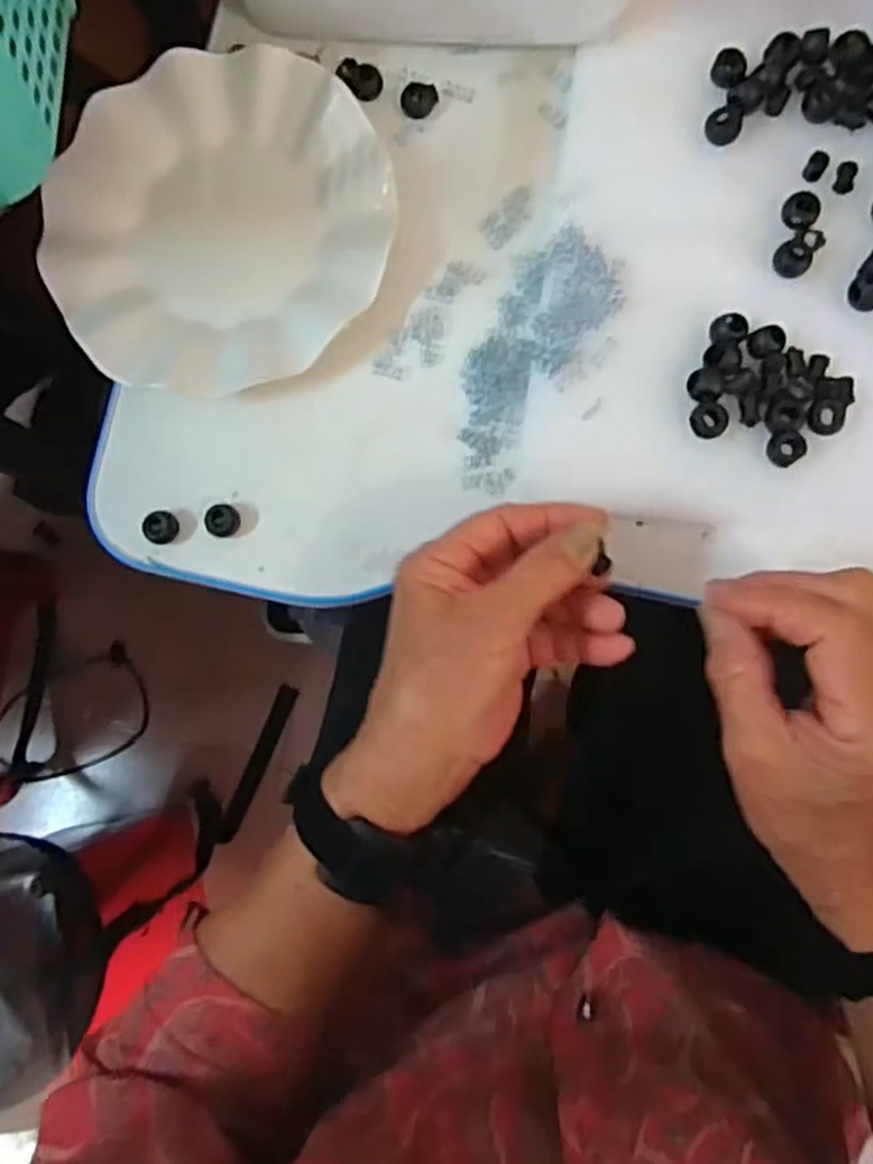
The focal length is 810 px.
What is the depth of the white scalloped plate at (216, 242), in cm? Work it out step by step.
Edges: (43, 219), (397, 219)
Actual size ≈ 18.6 cm
Apparent size = 397 − 43 = 354 px
Depth = focal length × actual size ÷ apparent size = 810 × 18.6 ÷ 354 = 42.6 cm
